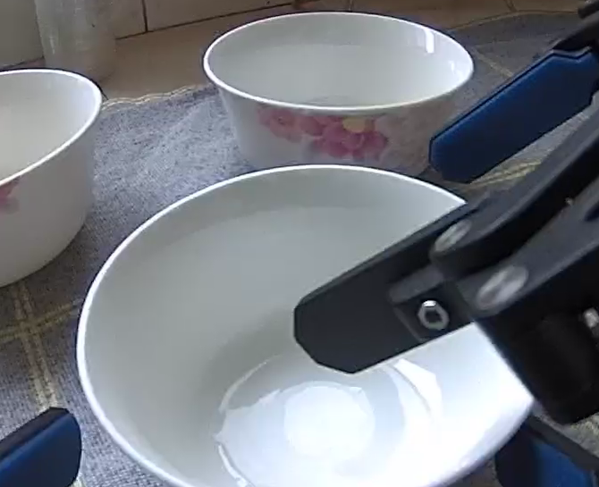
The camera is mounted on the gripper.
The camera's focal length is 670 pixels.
How far is the spot at 395,313 from where the picture was taken?

~103 mm

How far is the spot at 253,461 from where the picture was taken?

~160 mm

How far is the spot at 62,220 from where the picture was taken?

~221 mm

How far is the spot at 341,62 from where the picture was taken?

~309 mm

How far is the spot at 473,399 from where the picture was taken?

~151 mm

How far is the spot at 267,23 from where the picture was taken?

~298 mm

